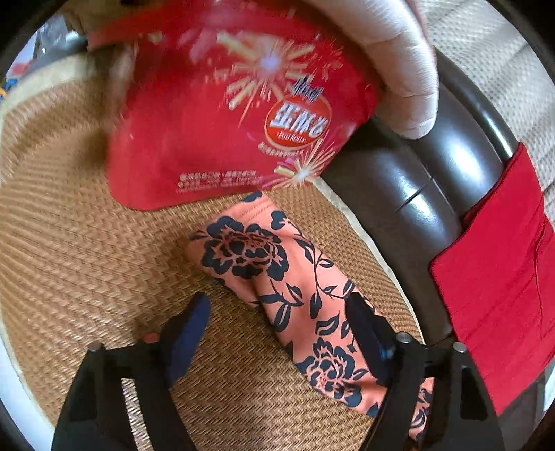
Quick one: depth of the spot at (249, 214), in millimetres? Number only. -> 187
Quick one: depth of the spot at (258, 372), in millimetres? Number only. -> 133
Quick one: depth of the spot at (414, 176), in millimetres? Number only. -> 319
Quick one: depth of the spot at (202, 197), in millimetres? Number only. -> 187
Quick one: depth of the spot at (362, 377), in millimetres? Number only. -> 141
